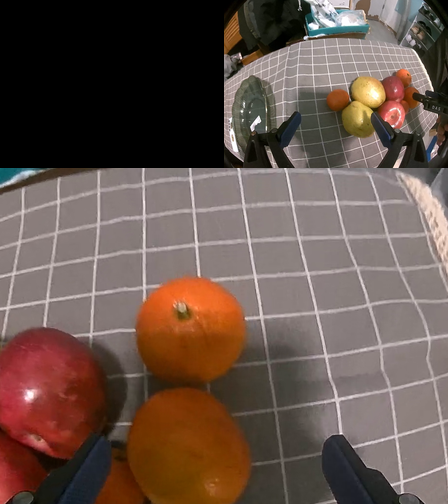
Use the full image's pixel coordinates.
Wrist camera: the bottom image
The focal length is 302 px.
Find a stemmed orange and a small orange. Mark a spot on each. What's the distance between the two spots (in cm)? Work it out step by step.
Stemmed orange: at (190, 329), depth: about 15.0 cm
Small orange: at (114, 493), depth: about 13.6 cm
Difference across the image: about 9.1 cm
Depth difference = 15.0 - 13.6 = 1.4 cm
Straight-line distance = sqrt(difference across the image^2 + depth difference^2) = sqrt(9.1^2 + 1.4^2) = 9.2 cm
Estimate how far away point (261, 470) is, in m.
0.176
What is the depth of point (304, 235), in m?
0.221
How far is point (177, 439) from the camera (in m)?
0.126
